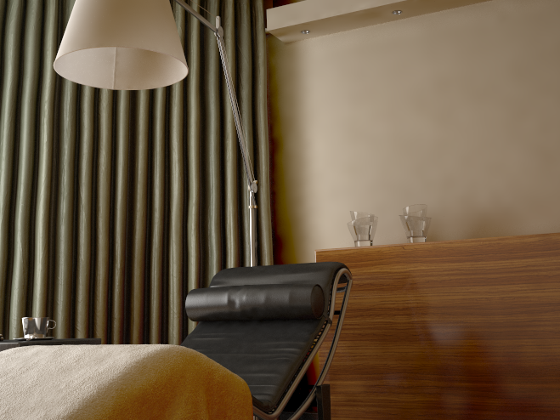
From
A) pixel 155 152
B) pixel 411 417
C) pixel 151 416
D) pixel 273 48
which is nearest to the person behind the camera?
pixel 151 416

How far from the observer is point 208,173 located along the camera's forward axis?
402 centimetres

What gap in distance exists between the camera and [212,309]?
2.99 m

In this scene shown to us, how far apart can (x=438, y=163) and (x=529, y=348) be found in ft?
3.60

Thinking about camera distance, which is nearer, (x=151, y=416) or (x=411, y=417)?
(x=151, y=416)

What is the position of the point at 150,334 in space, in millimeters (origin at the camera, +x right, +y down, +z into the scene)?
(-652, 624, 3853)

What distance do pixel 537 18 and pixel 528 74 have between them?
293 mm

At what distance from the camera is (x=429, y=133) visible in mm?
3918

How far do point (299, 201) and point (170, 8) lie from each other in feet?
6.15

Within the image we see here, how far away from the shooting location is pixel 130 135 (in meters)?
3.97

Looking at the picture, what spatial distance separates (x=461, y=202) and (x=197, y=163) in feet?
4.52

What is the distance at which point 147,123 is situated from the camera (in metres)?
3.94

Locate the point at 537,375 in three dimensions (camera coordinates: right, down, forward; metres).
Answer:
(1.05, 0.67, 3.14)

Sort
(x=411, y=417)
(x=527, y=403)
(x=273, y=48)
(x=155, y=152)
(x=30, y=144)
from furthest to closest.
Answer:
1. (x=273, y=48)
2. (x=155, y=152)
3. (x=30, y=144)
4. (x=411, y=417)
5. (x=527, y=403)

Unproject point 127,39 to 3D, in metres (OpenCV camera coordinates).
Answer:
(-0.48, -0.54, 2.32)

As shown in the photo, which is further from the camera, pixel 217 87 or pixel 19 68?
pixel 217 87

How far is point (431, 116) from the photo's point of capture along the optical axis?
3922 mm

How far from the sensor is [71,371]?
1.89 meters

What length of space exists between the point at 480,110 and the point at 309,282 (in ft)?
4.78

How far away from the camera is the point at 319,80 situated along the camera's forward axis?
425cm

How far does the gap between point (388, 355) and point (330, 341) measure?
0.93 feet

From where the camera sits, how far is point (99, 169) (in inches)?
150
